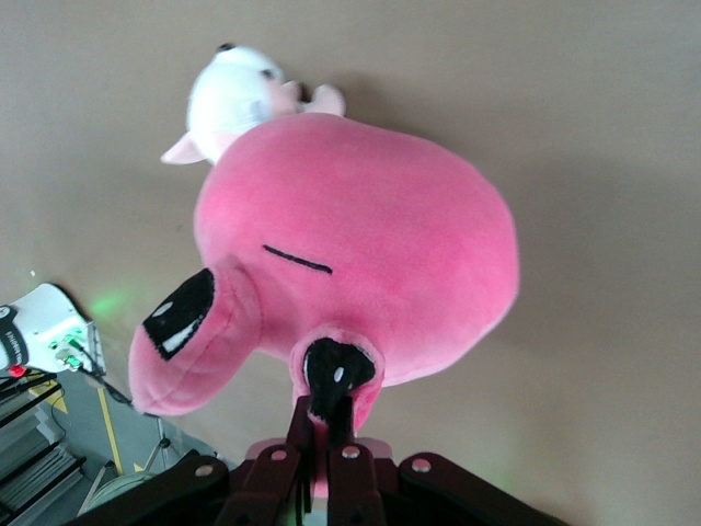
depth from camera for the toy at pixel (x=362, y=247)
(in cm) 19.7 cm
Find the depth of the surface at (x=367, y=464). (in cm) 11.1 cm
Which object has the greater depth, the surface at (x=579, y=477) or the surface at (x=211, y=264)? the surface at (x=579, y=477)
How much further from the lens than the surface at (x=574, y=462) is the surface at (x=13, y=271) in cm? 48.5 cm
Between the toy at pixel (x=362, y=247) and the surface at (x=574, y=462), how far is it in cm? 52.3 cm
